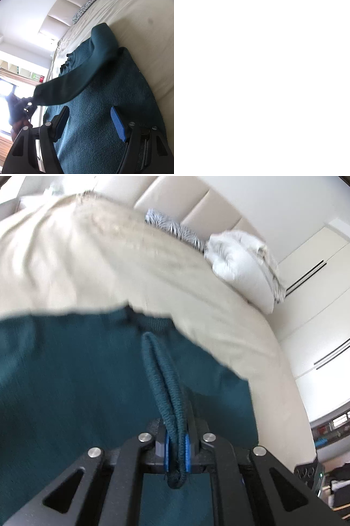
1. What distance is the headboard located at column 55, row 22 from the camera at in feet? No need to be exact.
4
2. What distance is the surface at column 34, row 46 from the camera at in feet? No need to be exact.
6
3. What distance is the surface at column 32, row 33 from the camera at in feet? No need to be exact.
5
